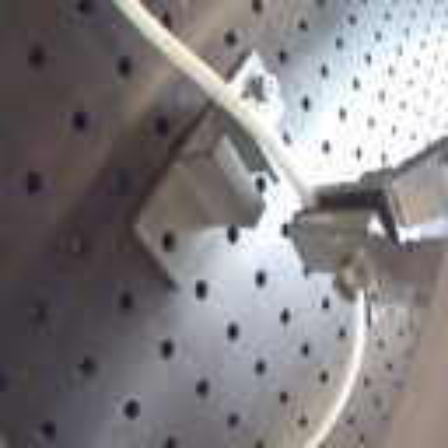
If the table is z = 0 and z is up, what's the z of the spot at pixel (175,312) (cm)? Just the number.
0.0
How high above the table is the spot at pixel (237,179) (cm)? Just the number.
2.9
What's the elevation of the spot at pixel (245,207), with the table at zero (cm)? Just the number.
2.9
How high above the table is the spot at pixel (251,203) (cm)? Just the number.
2.9
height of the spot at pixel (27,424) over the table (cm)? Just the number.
0.0
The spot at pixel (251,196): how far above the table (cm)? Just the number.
2.9
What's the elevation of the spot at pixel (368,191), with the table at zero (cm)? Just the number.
7.1
